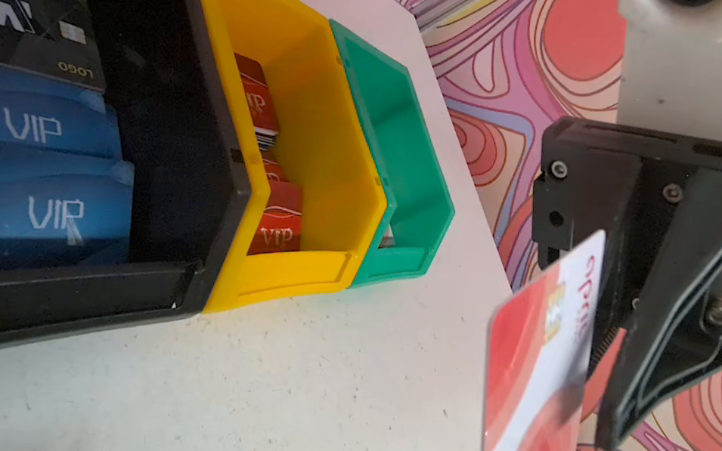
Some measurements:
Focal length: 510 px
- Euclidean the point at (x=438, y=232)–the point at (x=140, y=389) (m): 0.27
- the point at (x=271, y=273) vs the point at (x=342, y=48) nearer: point at (x=271, y=273)
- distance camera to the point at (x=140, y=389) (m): 0.27
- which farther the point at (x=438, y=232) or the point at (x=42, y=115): point at (x=438, y=232)
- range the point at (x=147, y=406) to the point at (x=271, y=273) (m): 0.08
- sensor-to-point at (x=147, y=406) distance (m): 0.27
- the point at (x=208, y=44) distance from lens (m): 0.27
